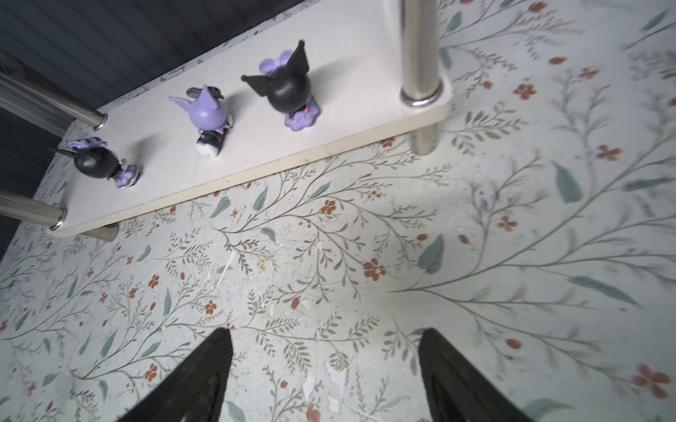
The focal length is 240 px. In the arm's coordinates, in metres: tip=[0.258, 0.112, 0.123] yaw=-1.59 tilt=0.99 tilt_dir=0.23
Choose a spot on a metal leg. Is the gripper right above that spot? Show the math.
Metal leg: at (423, 87)
Where the gripper would land: (374, 337)
Error right in the image ≈ 0.065 m
Error up in the image ≈ 0.144 m
Image right, in the arm's axes = (cos(yaw), sin(yaw)) = (cos(-1.59), sin(-1.59)) = (-0.019, -1.000)
Image up, in the arm's axes = (-sin(yaw), cos(yaw)) = (1.000, -0.019)
Move = error right · image right + error up · image up = 0.065 · (-0.019, -1.000) + 0.144 · (1.000, -0.019) = (0.143, -0.068) m
Goal = tip + move = (0.258, 0.112) + (0.143, -0.068) = (0.401, 0.044) m
Distance to move = √(0.143² + (-0.068)²) = 0.158 m
Lined up (within 0.02 m)? 0.158 ≥ 0.02, so no
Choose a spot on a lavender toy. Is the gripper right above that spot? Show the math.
Lavender toy: at (210, 117)
Where the gripper would land: (374, 337)
Error right in the image ≈ -0.119 m
Error up in the image ≈ 0.175 m
Image right, in the arm's axes = (cos(yaw), sin(yaw)) = (cos(-1.59), sin(-1.59)) = (-0.019, -1.000)
Image up, in the arm's axes = (-sin(yaw), cos(yaw)) = (1.000, -0.019)
Move = error right · image right + error up · image up = -0.119 · (-0.019, -1.000) + 0.175 · (1.000, -0.019) = (0.177, 0.116) m
Goal = tip + move = (0.258, 0.112) + (0.177, 0.116) = (0.435, 0.228) m
Distance to move = √(0.177² + 0.116²) = 0.212 m
Lined up (within 0.02 m)? 0.212 ≥ 0.02, so no
